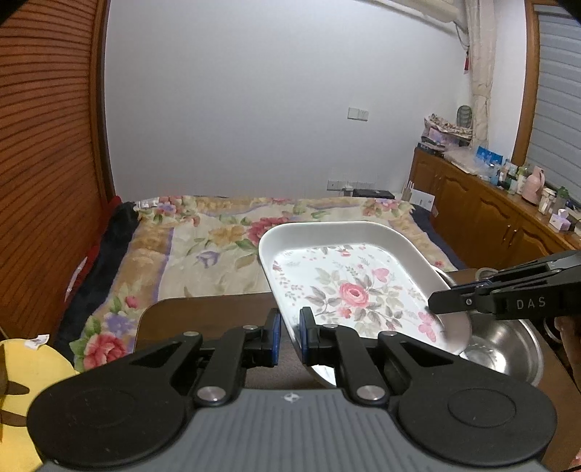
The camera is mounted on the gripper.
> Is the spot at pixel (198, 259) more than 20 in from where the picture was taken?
yes
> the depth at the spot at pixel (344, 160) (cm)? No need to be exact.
204 cm
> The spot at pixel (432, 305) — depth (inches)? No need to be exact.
8 in
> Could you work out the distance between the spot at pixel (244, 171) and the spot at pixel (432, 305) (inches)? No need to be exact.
76 in
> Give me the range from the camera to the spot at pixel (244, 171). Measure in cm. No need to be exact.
195 cm
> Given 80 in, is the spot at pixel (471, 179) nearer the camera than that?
yes
